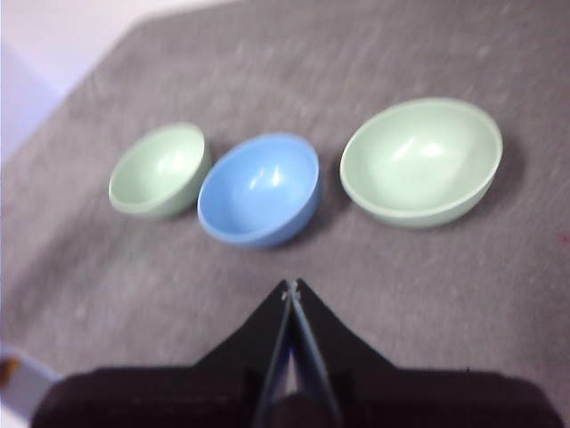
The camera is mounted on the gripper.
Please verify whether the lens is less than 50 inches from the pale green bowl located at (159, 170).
yes
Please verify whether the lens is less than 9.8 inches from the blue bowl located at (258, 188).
no
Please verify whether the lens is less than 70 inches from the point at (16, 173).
yes
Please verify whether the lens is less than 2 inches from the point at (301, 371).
no
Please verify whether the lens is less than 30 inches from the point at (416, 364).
yes
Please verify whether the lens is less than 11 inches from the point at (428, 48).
no
